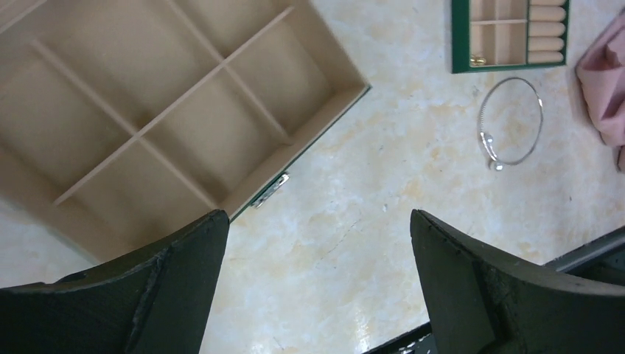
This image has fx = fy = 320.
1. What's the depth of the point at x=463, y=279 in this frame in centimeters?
9.4 cm
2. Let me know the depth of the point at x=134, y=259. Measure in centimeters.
8.9 cm
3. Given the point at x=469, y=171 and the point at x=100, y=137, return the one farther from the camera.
The point at x=469, y=171
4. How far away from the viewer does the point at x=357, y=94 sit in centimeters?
24.6 cm
